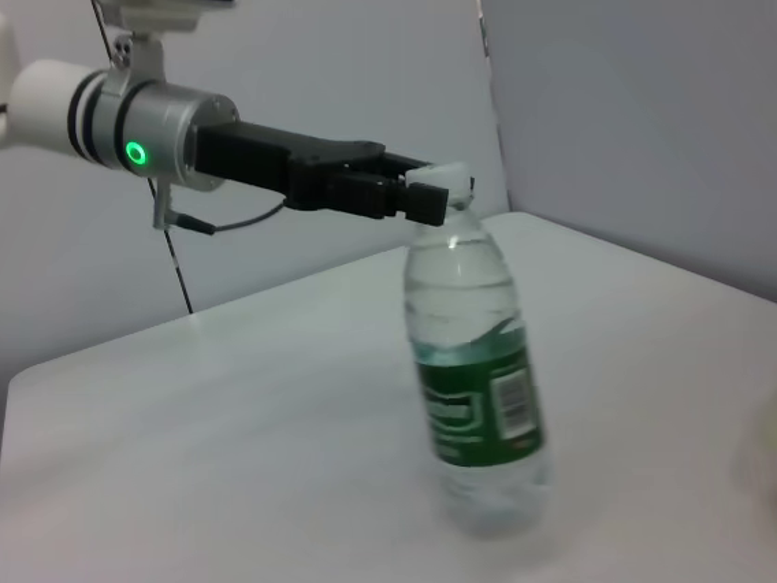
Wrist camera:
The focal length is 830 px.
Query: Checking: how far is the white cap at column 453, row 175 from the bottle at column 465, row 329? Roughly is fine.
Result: A string stretched from the white cap at column 453, row 175 to the bottle at column 465, row 329 would measure 8cm.
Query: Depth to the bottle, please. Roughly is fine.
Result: Looking through the camera, the bottle is about 42cm away.
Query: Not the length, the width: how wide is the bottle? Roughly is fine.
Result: The bottle is roughly 6cm across.
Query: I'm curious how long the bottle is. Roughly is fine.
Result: Taking its longest dimension, the bottle measures about 21cm.
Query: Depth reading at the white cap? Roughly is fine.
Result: By my estimate, the white cap is 42cm from the camera.
